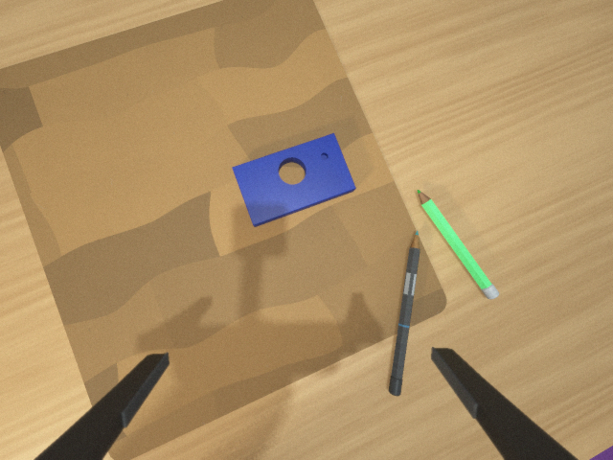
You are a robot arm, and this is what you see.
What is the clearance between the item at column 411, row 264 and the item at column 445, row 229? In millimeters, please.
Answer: about 16 millimetres
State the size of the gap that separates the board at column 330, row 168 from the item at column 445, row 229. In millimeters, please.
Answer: about 56 millimetres
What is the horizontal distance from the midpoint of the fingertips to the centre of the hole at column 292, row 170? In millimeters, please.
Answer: about 112 millimetres
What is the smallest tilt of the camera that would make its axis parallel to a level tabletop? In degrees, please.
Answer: about 83°
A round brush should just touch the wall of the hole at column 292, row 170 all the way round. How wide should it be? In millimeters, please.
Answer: about 23 millimetres
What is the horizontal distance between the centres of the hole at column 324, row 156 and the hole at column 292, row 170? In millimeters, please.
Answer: about 30 millimetres
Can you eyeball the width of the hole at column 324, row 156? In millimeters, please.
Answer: about 6 millimetres
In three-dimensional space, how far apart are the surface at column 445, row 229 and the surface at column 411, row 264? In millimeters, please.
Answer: about 43 millimetres
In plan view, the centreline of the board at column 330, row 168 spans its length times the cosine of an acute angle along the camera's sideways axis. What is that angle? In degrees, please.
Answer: about 21°
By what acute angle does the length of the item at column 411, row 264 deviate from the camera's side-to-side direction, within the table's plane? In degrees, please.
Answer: about 79°
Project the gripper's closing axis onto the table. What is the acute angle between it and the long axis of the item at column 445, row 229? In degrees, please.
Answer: about 56°
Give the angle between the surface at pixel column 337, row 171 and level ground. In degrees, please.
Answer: about 0°
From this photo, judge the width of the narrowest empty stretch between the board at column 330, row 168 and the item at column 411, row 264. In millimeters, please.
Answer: about 64 millimetres
